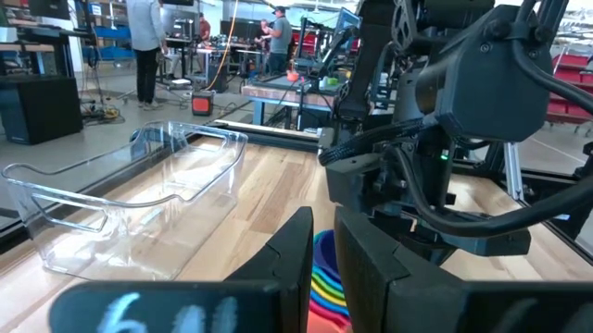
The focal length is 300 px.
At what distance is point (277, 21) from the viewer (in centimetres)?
361.5

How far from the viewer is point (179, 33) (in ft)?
13.33

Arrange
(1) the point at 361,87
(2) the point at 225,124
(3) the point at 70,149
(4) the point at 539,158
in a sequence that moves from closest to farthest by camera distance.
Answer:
(1) the point at 361,87 → (2) the point at 225,124 → (3) the point at 70,149 → (4) the point at 539,158

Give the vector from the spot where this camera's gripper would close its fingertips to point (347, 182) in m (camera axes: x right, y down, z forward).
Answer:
(0.027, -0.009, 0.115)

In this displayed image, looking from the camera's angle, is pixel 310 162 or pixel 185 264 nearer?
pixel 185 264

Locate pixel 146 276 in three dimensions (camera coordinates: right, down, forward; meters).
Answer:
(-0.162, 0.114, 0.318)

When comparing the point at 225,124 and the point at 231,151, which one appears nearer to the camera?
the point at 231,151

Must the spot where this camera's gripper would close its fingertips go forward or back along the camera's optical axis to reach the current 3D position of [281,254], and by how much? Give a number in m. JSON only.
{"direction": "back", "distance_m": 0.041}

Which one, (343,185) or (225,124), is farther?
(225,124)

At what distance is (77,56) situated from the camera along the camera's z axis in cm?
356.3

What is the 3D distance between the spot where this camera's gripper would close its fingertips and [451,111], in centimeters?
11.1

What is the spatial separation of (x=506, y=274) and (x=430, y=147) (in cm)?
26.7

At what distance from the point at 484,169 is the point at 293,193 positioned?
49.4cm

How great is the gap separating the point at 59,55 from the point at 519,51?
3.98 metres

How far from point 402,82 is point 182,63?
14.874 ft

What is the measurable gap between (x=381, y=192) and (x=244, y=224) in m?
0.26

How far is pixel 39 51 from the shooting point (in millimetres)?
2879

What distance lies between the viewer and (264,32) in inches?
157.88

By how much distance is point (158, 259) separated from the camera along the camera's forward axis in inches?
13.53

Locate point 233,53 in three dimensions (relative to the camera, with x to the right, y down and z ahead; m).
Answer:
(-0.924, -1.663, 4.277)

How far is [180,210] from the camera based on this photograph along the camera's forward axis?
1.460 ft

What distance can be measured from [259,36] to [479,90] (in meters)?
4.44

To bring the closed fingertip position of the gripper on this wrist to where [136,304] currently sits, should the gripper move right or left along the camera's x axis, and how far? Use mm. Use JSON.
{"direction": "left", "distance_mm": 29}

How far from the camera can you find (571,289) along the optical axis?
0.116ft

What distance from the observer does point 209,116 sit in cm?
379.5

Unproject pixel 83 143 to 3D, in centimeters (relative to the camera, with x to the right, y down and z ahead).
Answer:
(-196.7, -23.4, 272.2)

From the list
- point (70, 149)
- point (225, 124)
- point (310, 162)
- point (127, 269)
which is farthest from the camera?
point (70, 149)
